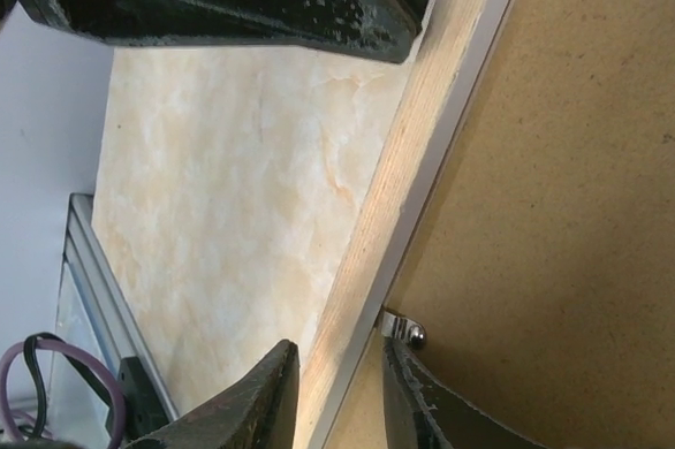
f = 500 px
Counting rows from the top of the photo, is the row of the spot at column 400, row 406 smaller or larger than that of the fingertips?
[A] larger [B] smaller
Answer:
[A] larger
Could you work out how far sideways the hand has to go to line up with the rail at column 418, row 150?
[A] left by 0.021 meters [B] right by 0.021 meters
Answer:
[B] right by 0.021 meters
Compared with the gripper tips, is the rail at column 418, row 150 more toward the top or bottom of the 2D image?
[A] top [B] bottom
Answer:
[A] top
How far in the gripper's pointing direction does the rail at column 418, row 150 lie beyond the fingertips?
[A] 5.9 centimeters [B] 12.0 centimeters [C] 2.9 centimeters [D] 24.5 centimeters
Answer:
[C] 2.9 centimeters
